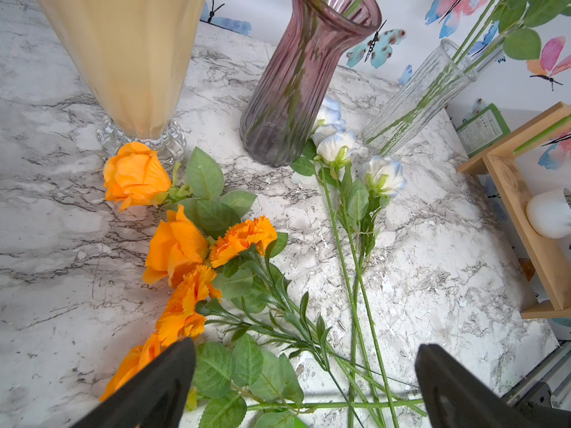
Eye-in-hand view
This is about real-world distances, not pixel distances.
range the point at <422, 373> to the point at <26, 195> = 35.8 cm
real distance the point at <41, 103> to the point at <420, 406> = 59.5 cm
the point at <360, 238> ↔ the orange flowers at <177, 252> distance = 27.6 cm
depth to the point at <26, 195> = 25.9 cm
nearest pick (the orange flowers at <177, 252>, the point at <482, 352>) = the orange flowers at <177, 252>
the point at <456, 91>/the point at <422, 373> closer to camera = the point at <422, 373>
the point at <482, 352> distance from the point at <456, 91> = 42.8 cm
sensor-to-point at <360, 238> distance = 39.2 cm
